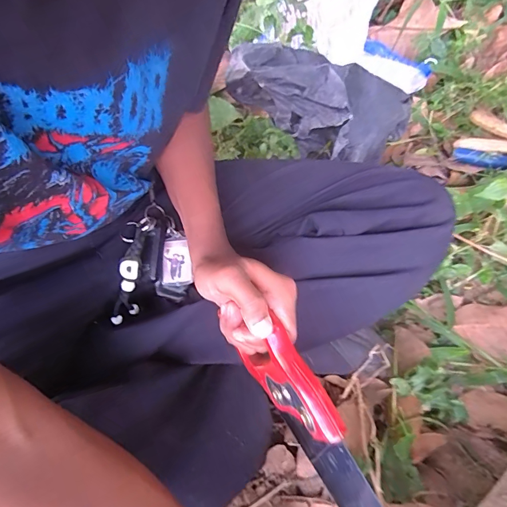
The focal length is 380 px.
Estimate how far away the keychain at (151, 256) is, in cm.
42.4
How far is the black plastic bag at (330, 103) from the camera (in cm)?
60.8
